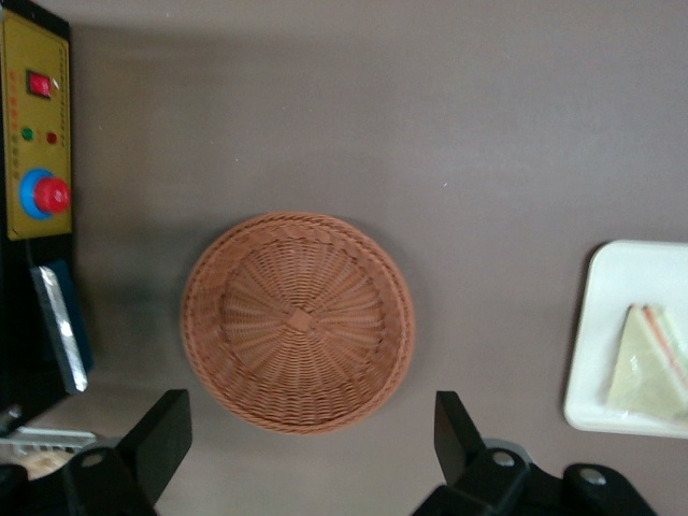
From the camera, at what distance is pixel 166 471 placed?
0.424ft

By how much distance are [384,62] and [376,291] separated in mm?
282

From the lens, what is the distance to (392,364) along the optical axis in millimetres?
526

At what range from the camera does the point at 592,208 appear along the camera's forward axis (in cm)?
52.4

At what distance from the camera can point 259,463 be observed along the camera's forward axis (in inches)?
24.63

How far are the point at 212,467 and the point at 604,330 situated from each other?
597mm

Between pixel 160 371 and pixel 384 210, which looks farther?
pixel 160 371

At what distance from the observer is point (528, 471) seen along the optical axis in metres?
0.101

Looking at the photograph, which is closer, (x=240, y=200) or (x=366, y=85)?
(x=366, y=85)

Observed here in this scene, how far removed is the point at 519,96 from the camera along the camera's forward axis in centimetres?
50.2

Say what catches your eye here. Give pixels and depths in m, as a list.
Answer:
- sandwich (648, 366): 0.561 m
- tray (618, 312): 0.548 m

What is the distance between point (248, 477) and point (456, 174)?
1.755ft

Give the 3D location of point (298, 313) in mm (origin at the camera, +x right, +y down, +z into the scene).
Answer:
(-65, 66, 555)

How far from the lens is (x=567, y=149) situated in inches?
20.15

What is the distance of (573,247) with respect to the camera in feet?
1.758

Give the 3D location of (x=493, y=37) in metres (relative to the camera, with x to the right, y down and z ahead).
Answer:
(0.174, -0.269, 0.491)

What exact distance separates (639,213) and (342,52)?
42.2cm
